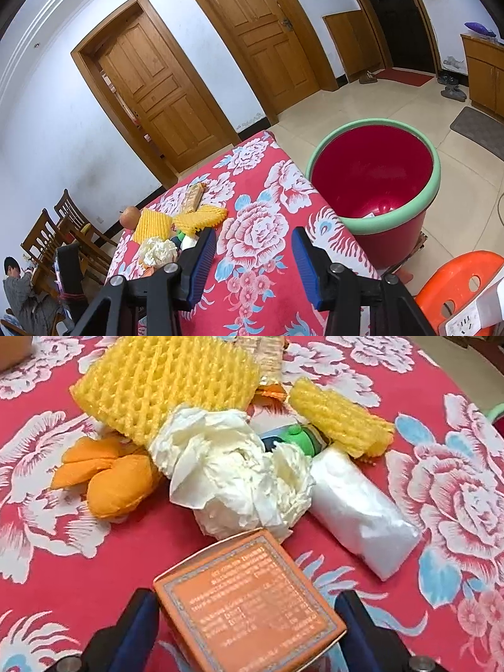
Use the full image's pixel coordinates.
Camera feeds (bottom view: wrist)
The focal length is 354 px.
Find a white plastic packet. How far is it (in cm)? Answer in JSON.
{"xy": [364, 509], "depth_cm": 15.8}
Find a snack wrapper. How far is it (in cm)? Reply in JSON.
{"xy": [260, 349], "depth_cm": 25.7}
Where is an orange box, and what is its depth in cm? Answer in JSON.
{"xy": [250, 623], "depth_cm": 10.0}
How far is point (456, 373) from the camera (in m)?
1.548
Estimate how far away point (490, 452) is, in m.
0.247
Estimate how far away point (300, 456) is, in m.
0.136
